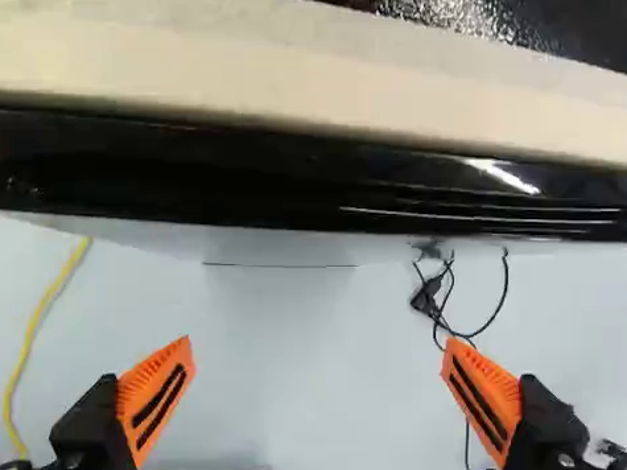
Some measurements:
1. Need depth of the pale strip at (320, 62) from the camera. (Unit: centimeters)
16.0 centimeters
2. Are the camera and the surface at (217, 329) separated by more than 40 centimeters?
yes
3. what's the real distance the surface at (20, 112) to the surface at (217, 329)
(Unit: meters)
0.797 meters
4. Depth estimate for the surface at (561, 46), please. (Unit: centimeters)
19.1 centimeters
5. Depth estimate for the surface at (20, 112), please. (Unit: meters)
0.134 meters
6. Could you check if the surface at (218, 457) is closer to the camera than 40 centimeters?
no
